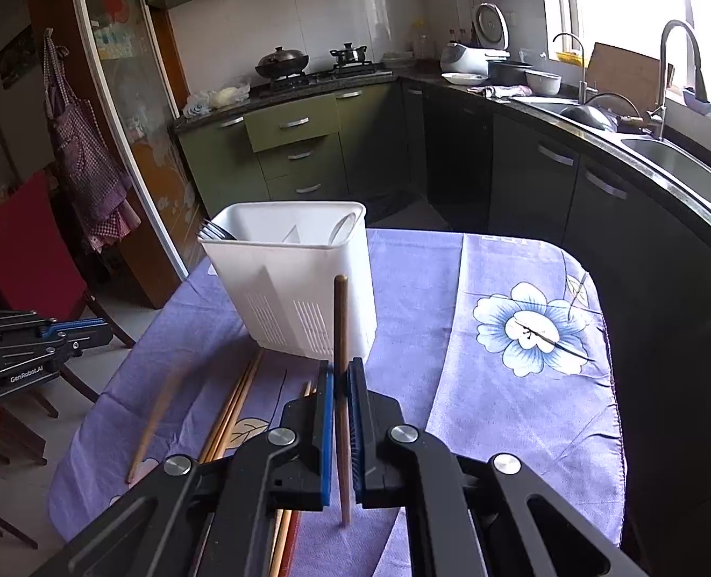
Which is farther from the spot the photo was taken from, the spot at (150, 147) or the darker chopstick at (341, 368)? spot at (150, 147)
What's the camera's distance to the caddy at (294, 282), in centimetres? 26.5
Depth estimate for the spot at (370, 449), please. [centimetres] 7.7
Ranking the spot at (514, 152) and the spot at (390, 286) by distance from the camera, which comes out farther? spot at (514, 152)
